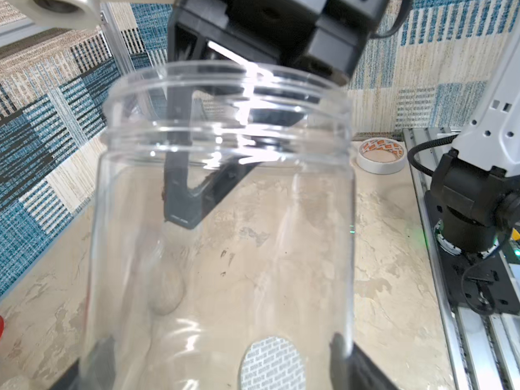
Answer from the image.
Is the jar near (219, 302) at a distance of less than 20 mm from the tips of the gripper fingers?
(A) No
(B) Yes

A

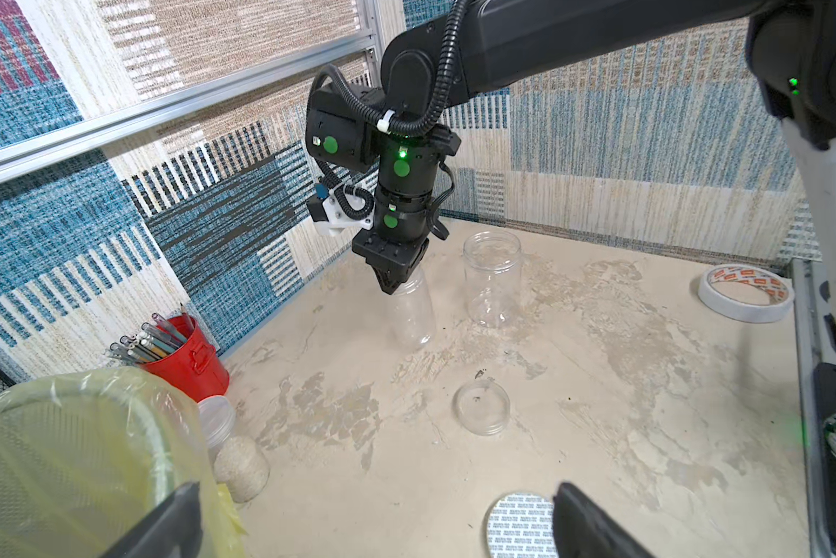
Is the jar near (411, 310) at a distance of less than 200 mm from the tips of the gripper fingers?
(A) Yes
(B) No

B

